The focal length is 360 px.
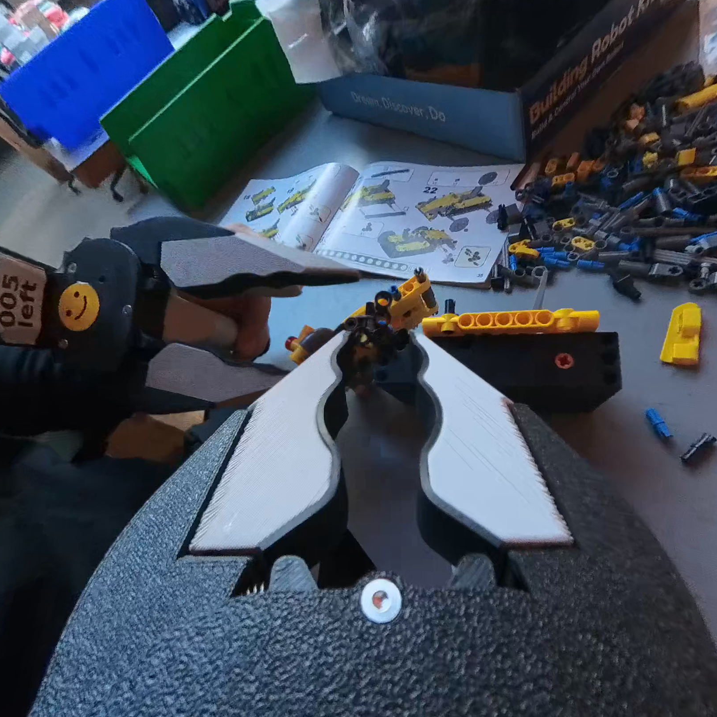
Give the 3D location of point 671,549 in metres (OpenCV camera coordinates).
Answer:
(0.135, 0.082, 0.139)

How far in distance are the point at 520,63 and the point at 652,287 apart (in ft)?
0.92

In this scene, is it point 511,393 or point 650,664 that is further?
point 511,393

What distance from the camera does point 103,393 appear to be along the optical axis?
7.68 inches

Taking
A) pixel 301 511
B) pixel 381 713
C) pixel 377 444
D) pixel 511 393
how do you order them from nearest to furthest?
1. pixel 381 713
2. pixel 301 511
3. pixel 511 393
4. pixel 377 444

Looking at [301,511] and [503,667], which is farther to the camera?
[301,511]

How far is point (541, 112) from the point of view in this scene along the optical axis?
0.869 feet

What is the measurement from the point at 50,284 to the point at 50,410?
7.29 inches

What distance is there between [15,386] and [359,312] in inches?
12.00

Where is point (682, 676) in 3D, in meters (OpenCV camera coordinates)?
(0.043, 0.042, 0.042)

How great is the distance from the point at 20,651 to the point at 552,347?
0.28 meters

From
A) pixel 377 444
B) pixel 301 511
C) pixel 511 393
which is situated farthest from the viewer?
pixel 377 444

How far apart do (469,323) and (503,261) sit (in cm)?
11.9

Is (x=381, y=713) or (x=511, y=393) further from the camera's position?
(x=511, y=393)

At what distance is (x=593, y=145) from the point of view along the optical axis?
10.23 inches

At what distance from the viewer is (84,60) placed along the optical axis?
0.65 meters

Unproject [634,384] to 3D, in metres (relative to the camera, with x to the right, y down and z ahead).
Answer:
(0.147, 0.014, 0.176)

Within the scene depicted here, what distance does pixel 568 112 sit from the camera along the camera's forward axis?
0.28m

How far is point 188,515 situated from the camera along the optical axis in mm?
69

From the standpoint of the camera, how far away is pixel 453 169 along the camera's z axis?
32.4cm

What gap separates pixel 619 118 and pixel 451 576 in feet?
1.12

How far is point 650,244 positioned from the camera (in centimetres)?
20.2

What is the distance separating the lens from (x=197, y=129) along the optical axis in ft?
1.56
